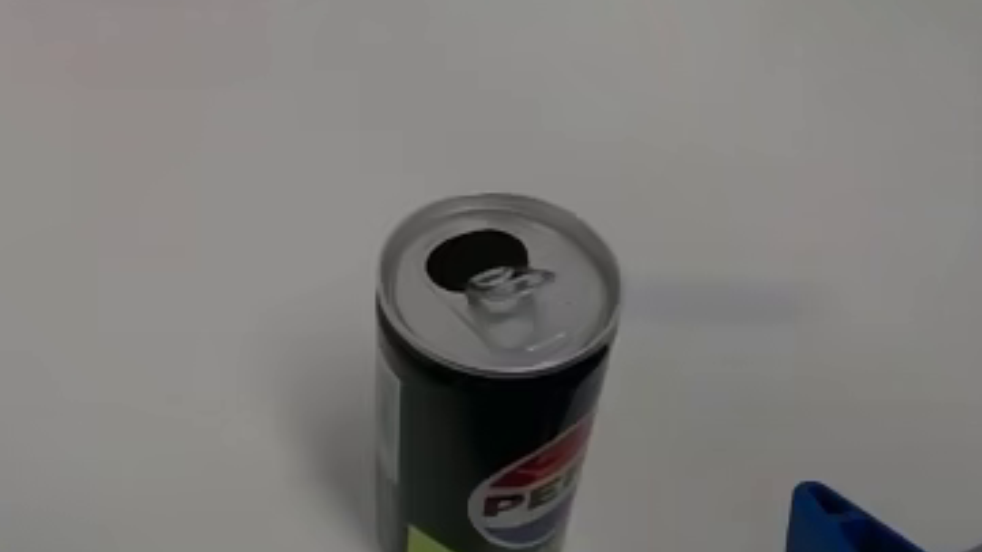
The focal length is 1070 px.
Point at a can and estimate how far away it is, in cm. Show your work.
Position in the image: (496, 346)
Edge pixels: (380, 399), (597, 403)
Size in pixels = √((597 − 380)² + (403 − 399)²) = 217 px
Actual size ≈ 4.8 cm
Depth = focal length × actual size ÷ size in pixels = 1070 × 4.8 ÷ 217 = 23.7 cm
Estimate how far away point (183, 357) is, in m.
0.34
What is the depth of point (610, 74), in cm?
45.2
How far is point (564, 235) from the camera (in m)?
0.24
